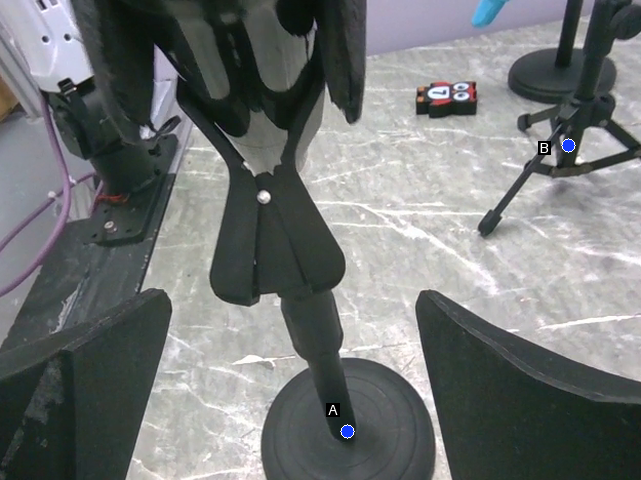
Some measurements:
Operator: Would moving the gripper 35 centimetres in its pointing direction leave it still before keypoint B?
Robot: No.
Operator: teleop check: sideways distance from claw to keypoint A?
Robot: Best guess: 3.0 centimetres right.
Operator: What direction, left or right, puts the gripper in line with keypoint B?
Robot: Keypoint B? right.
